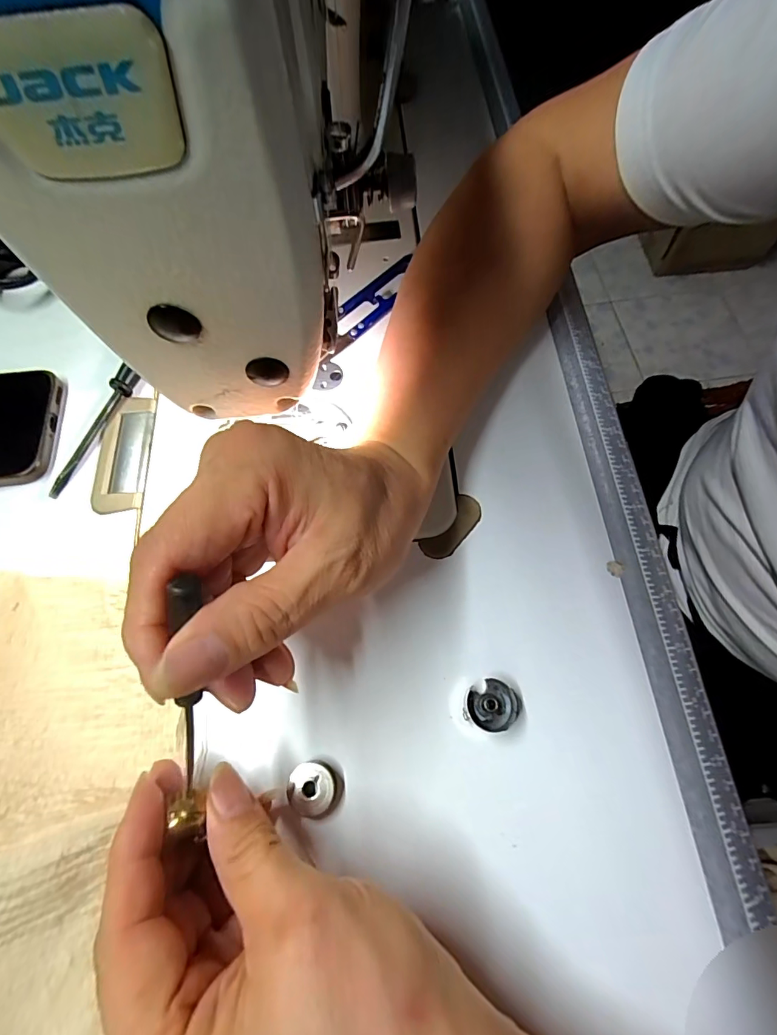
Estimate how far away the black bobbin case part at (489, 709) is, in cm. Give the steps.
Edges: (463, 708), (522, 708)
Real span ≈ 2.7 cm
Span in pixels = 522 - 463 = 59 px
Focal length ≈ 450 px
Depth = focal length * real span / span in pixels = 450 * 2.7 / 59 = 20.6 cm
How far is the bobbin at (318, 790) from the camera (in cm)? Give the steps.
Edges: (315, 760), (315, 820)
Real span ≈ 2.6 cm
Span in pixels = 820 - 760 = 60 px
Depth = focal length * real span / span in pixels = 450 * 2.6 / 60 = 19.5 cm
